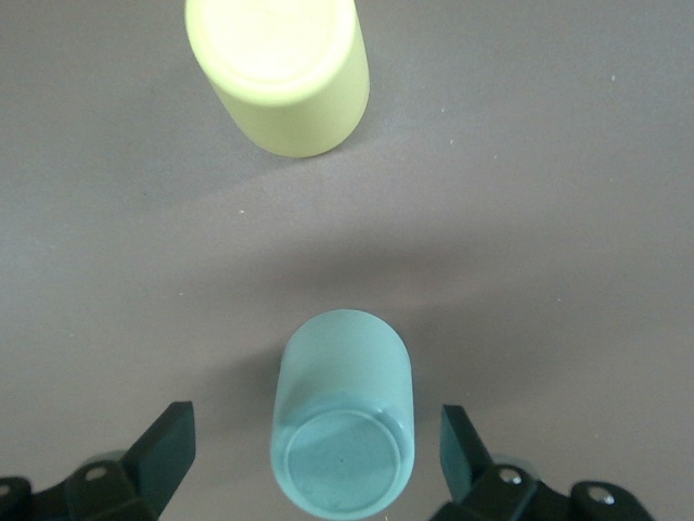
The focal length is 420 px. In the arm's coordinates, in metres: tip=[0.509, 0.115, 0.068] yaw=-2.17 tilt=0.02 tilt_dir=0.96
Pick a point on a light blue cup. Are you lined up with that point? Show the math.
Light blue cup: pixel (343, 422)
Where the gripper would land: (322, 415)
Error right in the image ≈ 0.009 m
Error up in the image ≈ 0.003 m
Image right, in the arm's axes = (cos(yaw), sin(yaw)) = (cos(-2.17), sin(-2.17)) = (-0.564, -0.826)
Image up, in the arm's axes = (-sin(yaw), cos(yaw)) = (0.826, -0.564)
Move = error right · image right + error up · image up = 0.009 · (-0.564, -0.826) + 0.003 · (0.826, -0.564) = (-0.003, -0.009) m
Target = tip + move = (0.509, 0.115) + (-0.003, -0.009) = (0.506, 0.106) m
Length of the move = √((-0.003)² + (-0.009)²) = 0.009 m
Lined up (within 0.02 m)? 0.009 < 0.02, so yes
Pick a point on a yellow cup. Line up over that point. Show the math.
Yellow cup: pixel (283, 62)
Where the gripper would land: (322, 415)
Error right in the image ≈ -0.009 m
Error up in the image ≈ 0.128 m
Image right, in the arm's axes = (cos(yaw), sin(yaw)) = (cos(-2.17), sin(-2.17)) = (-0.564, -0.826)
Image up, in the arm's axes = (-sin(yaw), cos(yaw)) = (0.826, -0.564)
Move = error right · image right + error up · image up = -0.009 · (-0.564, -0.826) + 0.128 · (0.826, -0.564) = (0.111, -0.065) m
Target = tip + move = (0.509, 0.115) + (0.111, -0.065) = (0.620, 0.050) m
Length of the move = √(0.111² + (-0.065)²) = 0.129 m
Already lined up (within 0.02 m)? 0.129 ≥ 0.02, so no
